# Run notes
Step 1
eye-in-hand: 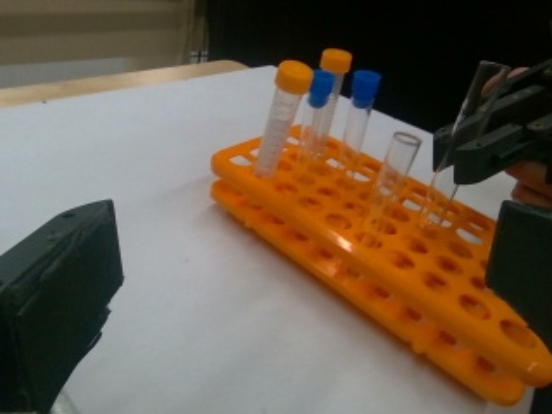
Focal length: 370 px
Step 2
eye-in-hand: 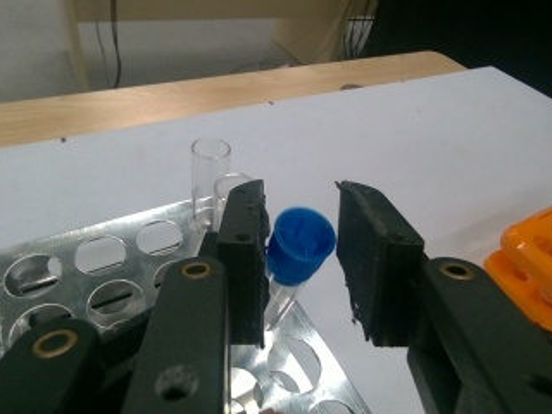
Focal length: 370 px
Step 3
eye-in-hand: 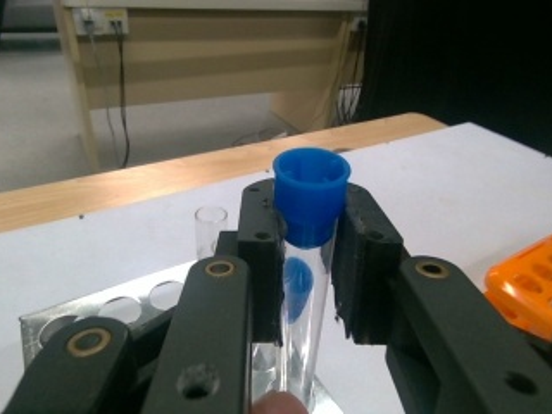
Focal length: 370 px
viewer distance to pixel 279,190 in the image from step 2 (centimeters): 29.7
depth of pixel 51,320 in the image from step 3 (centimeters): 15.9
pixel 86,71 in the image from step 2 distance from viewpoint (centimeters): 145.7
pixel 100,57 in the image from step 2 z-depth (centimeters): 142.4
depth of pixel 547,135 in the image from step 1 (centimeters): 20.5
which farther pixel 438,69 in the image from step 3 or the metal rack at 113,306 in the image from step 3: pixel 438,69 in the image from step 3
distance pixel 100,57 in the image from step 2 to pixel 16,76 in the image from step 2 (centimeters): 45.4
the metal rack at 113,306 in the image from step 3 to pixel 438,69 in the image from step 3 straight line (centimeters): 149.9
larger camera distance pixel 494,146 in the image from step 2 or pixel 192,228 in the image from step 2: pixel 494,146 in the image from step 2
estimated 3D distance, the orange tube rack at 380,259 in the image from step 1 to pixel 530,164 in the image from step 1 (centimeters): 11.6
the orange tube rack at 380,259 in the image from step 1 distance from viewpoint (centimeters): 22.0
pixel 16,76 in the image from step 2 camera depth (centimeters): 155.2
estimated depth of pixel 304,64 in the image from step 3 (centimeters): 174.7
